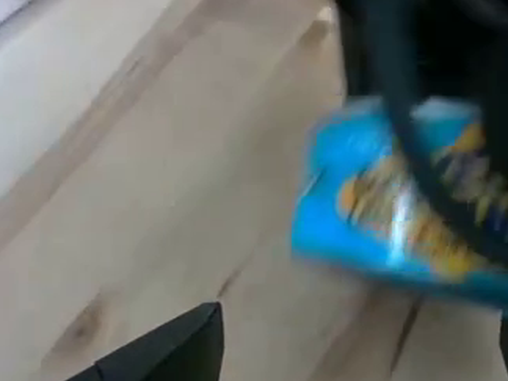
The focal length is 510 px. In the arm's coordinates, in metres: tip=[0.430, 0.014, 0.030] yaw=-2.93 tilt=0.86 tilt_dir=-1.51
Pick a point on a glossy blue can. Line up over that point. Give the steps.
Glossy blue can: pixel (439, 232)
Where the gripper would land: (367, 320)
Gap right in the image ≈ 0.007 m
Gap up in the image ≈ 0.007 m
Image right, in the arm's axes = (cos(yaw), sin(yaw)) = (cos(-2.93), sin(-2.93)) = (-0.978, -0.210)
Image up, in the arm's axes = (-sin(yaw), cos(yaw)) = (0.210, -0.978)
Move = gap right × image right + gap up × image up = 0.007 × (-0.978, -0.210) + 0.007 × (0.210, -0.978) = (-0.005, -0.008) m
Goal = tip + move = (0.430, 0.014) + (-0.005, -0.008) = (0.425, 0.006) m
Distance to move = √((-0.005)² + (-0.008)²) = 0.009 m
Lined up before the move (within 0.02 m)? 0.009 < 0.02, so yes
